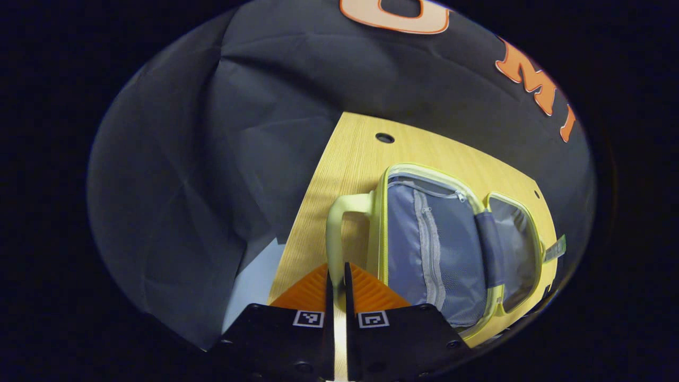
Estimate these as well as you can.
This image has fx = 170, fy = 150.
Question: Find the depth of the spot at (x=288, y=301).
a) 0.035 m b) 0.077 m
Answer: b) 0.077 m

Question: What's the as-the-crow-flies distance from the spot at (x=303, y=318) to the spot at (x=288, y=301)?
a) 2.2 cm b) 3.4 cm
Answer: a) 2.2 cm

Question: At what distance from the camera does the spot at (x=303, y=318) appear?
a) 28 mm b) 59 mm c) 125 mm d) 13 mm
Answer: b) 59 mm

